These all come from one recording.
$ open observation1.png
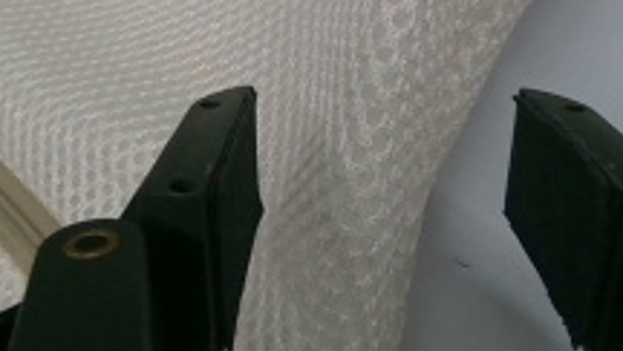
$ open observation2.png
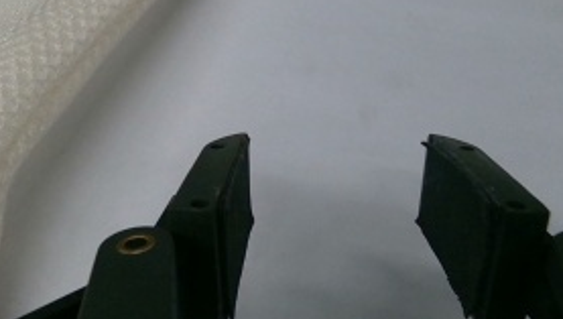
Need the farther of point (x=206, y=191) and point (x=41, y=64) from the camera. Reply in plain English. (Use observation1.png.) Point (x=41, y=64), it's more distant.
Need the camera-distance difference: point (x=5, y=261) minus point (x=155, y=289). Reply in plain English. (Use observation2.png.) It's 7.5 cm deeper.
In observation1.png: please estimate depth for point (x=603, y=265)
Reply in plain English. 7.4 cm.
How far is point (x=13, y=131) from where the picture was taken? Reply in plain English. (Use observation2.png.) Maybe 12.7 cm.
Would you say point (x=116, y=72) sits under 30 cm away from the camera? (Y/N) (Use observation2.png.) Y
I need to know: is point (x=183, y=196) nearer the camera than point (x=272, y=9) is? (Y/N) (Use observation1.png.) Y
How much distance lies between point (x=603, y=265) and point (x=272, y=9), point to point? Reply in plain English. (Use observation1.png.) My estimate is 11.9 cm.
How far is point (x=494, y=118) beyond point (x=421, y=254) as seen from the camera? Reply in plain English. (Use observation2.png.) By about 2.5 cm.
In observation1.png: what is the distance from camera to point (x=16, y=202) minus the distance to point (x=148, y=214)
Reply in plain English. Around 8.9 cm deeper.
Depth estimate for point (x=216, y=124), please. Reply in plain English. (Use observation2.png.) Close to 15.7 cm.
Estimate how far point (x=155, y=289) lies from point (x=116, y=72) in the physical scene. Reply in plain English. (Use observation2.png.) Close to 14.1 cm.
